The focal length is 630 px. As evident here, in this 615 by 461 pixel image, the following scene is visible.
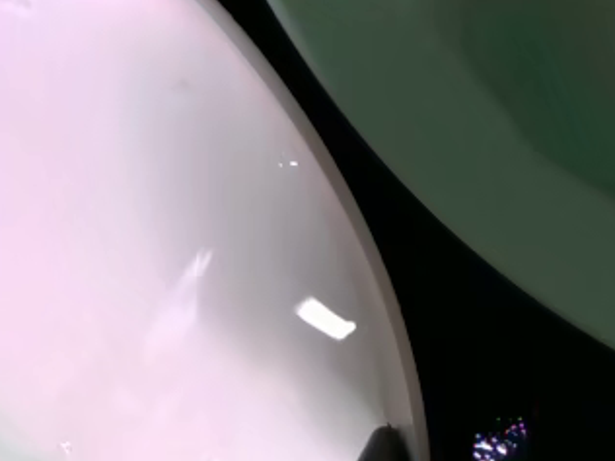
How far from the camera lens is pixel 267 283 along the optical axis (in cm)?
10.5

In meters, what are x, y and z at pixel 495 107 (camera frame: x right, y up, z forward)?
(0.026, 0.017, 0.084)

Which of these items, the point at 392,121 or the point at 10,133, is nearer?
the point at 392,121

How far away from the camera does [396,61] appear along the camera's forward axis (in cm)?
8.6

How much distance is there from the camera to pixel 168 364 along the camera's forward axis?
115mm

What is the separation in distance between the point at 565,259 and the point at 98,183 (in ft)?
0.25

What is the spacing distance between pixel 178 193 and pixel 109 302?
2.5 centimetres

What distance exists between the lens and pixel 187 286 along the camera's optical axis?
110mm

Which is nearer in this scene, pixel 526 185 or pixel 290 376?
pixel 526 185

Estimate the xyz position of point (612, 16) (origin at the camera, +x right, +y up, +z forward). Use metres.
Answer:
(0.038, 0.027, 0.075)

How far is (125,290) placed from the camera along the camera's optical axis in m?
0.11

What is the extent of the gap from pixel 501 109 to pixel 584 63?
0.01 meters

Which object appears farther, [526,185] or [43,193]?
[43,193]

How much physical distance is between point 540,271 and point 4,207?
0.293 feet

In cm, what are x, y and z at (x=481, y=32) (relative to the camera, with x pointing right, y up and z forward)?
(2.3, 2.6, 8.2)

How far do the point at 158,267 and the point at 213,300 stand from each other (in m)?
0.01

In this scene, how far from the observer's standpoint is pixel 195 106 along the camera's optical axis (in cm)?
10.2

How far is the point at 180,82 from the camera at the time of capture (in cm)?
10.2

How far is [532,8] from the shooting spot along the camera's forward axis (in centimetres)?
7.8

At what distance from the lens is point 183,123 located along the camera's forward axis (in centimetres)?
10.3
